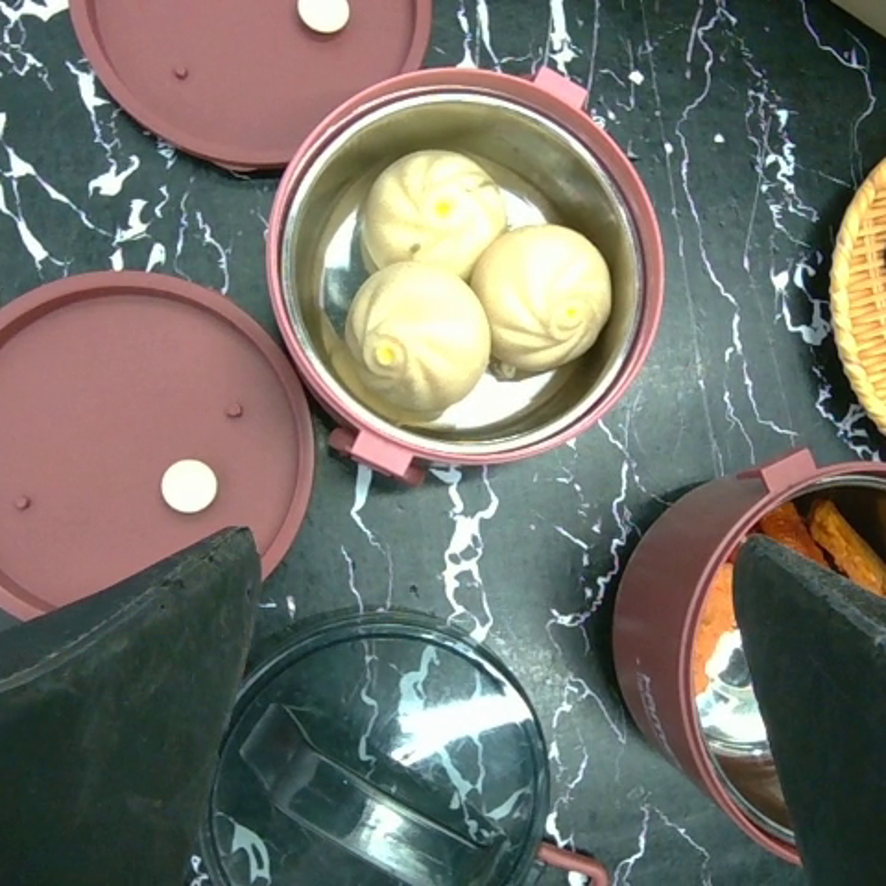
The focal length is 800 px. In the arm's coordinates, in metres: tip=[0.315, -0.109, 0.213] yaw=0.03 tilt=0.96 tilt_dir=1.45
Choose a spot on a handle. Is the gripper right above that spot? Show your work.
Handle: pixel (789, 469)
Spot straight below the gripper: (400, 522)
Offset right in the picture: about 0.125 m
Offset up in the picture: about 0.020 m
Picture right, in the arm's axes = (cos(yaw), sin(yaw)) = (cos(0.03), sin(0.03)) = (1.000, 0.030)
Picture up, in the arm's axes = (-sin(yaw), cos(yaw)) = (-0.030, 1.000)
Move = offset right * picture right + offset up * picture up = 0.125 * (1.000, 0.030) + 0.020 * (-0.030, 1.000) = (0.124, 0.024) m
Target = tip + move = (0.315, -0.109) + (0.124, 0.024) = (0.439, -0.085) m
Distance to move = sqrt(0.124^2 + 0.024^2) = 0.126 m
Lined up (within 0.02 m)? 0.126 >= 0.02, so no
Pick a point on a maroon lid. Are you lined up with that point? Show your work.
Maroon lid: pixel (120, 379)
Spot straight below the gripper: (400, 522)
Offset right in the picture: about -0.113 m
Offset up in the picture: about 0.057 m
Picture right, in the arm's axes = (cos(yaw), sin(yaw)) = (cos(0.03), sin(0.03)) = (1.000, 0.030)
Picture up, in the arm's axes = (-sin(yaw), cos(yaw)) = (-0.030, 1.000)
Move = offset right * picture right + offset up * picture up = -0.113 * (1.000, 0.030) + 0.057 * (-0.030, 1.000) = (-0.115, 0.054) m
Target = tip + move = (0.315, -0.109) + (-0.115, 0.054) = (0.200, -0.055) m
Distance to move = sqrt((-0.115)^2 + 0.054^2) = 0.127 m
Lined up (within 0.02 m)? 0.127 >= 0.02, so no
